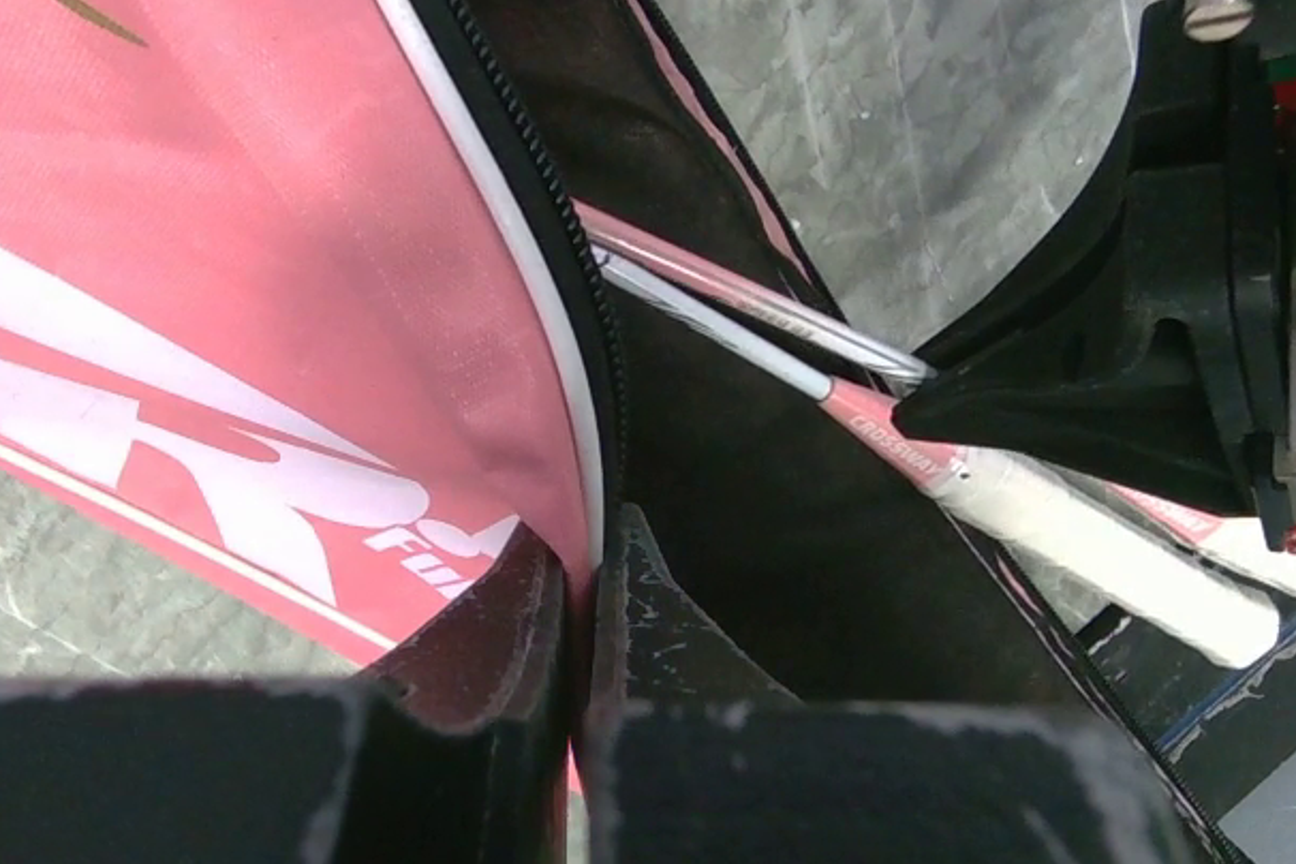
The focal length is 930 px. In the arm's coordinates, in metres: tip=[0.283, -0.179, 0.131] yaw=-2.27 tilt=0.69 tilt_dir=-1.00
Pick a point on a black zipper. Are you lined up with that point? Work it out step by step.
Black zipper: pixel (604, 371)
Where the gripper would land if lowered vertically: (516, 374)
Gap right in the image ≈ -0.005 m, ignoring height (the point only appears right of the landing spot because of the viewpoint)
Gap up in the image ≈ 0.030 m
Image right, in the arm's axes = (cos(yaw), sin(yaw)) = (cos(-2.27), sin(-2.27)) = (-0.644, -0.765)
Image up, in the arm's axes = (-sin(yaw), cos(yaw)) = (0.765, -0.644)
Move = gap right * image right + gap up * image up = -0.005 * (-0.644, -0.765) + 0.030 * (0.765, -0.644) = (0.026, -0.015) m
New position = tip + move = (0.283, -0.179) + (0.026, -0.015) = (0.309, -0.194) m
Distance to move = sqrt(0.026^2 + (-0.015)^2) = 0.030 m
Lined up (within 0.02 m)? 0.030 >= 0.02, so no
